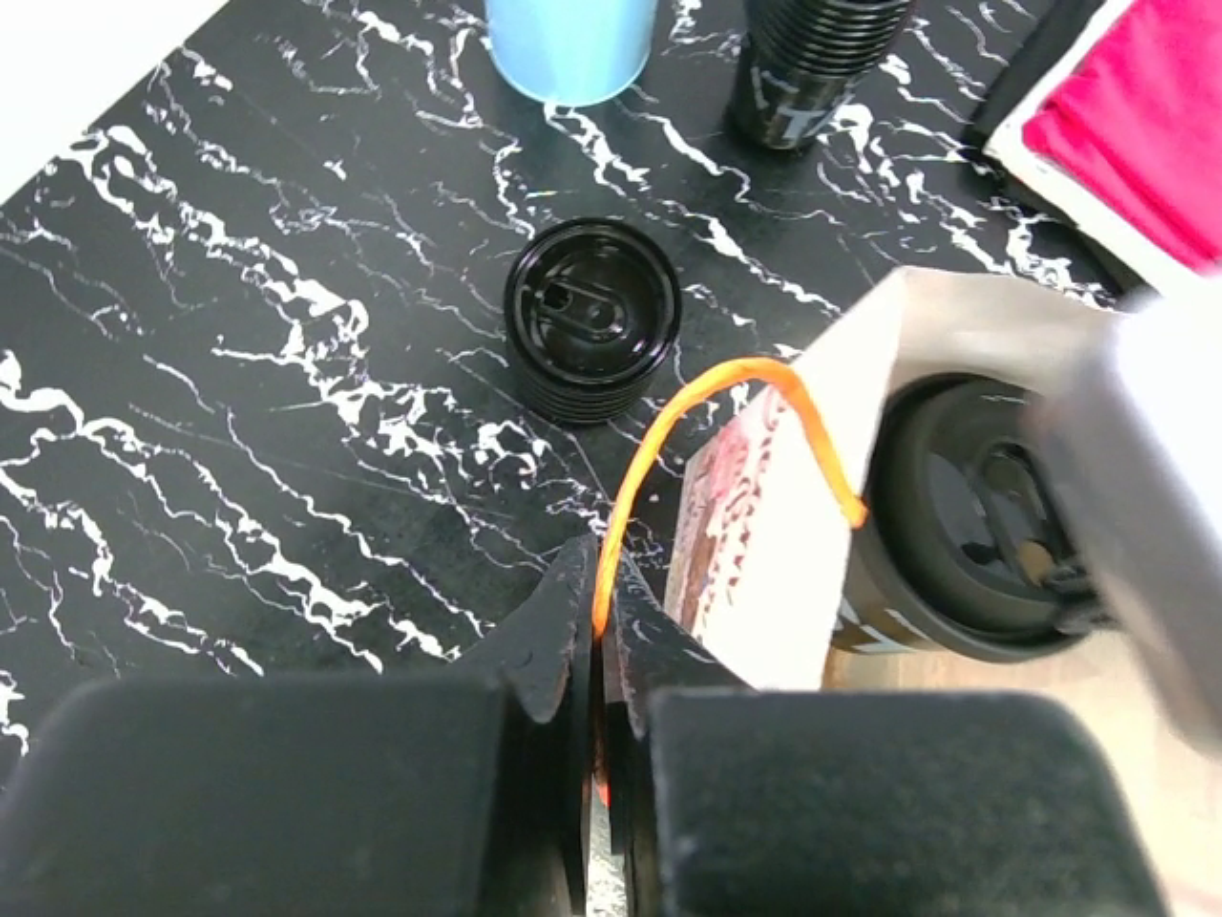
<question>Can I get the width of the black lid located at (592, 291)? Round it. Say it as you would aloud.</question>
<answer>Nine centimetres.</answer>
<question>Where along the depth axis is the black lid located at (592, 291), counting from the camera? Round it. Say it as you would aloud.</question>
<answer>Thirty-nine centimetres.</answer>
